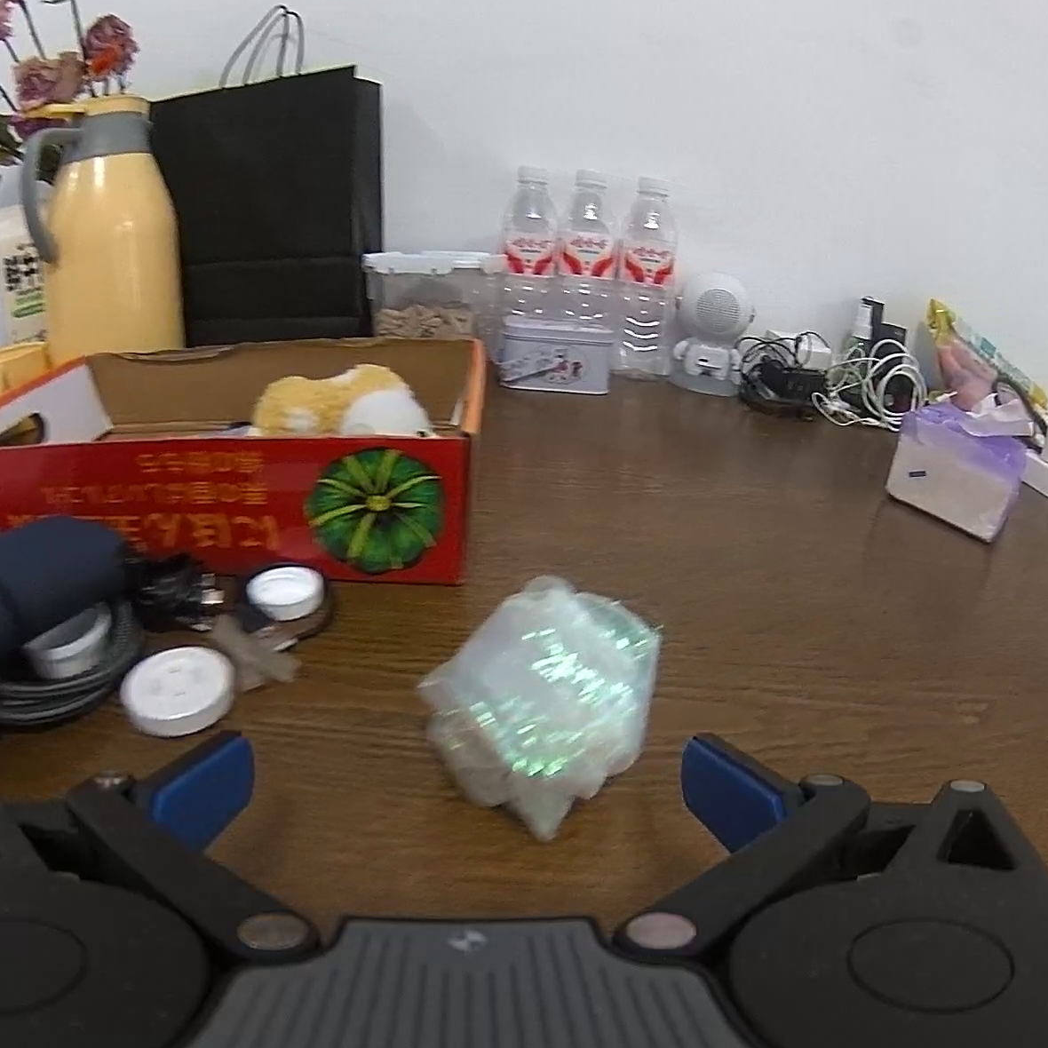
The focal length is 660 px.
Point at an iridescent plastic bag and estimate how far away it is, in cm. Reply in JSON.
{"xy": [540, 703], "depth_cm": 16.1}
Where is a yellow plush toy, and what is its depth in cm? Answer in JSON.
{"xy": [368, 399], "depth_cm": 38.6}
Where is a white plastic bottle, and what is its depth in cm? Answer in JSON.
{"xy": [648, 242], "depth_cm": 60.7}
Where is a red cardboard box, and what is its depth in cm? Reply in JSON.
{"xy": [91, 423], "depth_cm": 46.6}
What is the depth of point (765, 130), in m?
0.557
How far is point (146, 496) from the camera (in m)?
0.278
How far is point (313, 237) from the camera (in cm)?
57.6
